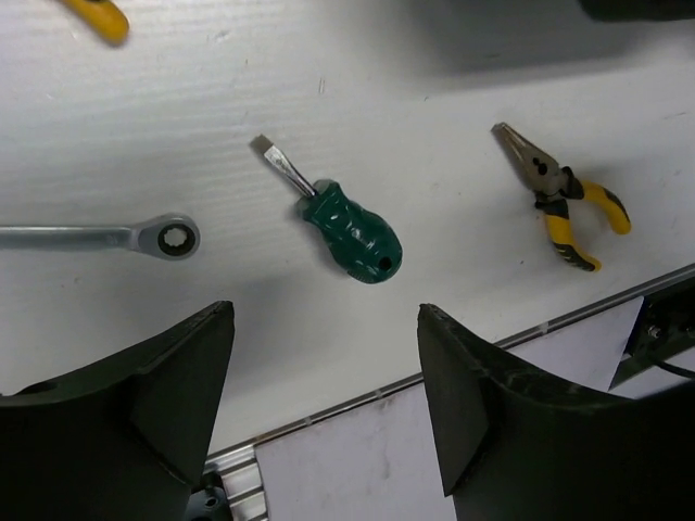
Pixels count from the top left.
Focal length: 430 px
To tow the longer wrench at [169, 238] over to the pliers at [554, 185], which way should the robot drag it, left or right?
right

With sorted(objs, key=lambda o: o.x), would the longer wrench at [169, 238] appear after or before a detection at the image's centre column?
before

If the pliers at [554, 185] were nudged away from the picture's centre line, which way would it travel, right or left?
right

